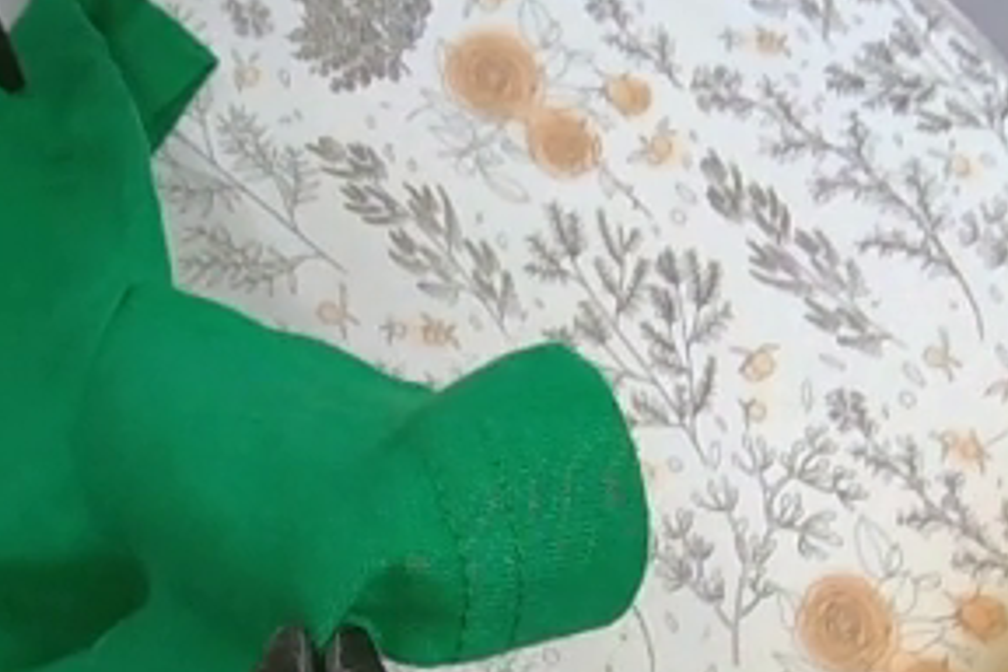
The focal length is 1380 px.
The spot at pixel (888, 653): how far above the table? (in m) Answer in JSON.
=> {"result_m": 0.000}
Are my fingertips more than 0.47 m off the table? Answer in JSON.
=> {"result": false}
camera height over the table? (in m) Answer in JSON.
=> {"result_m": 0.496}
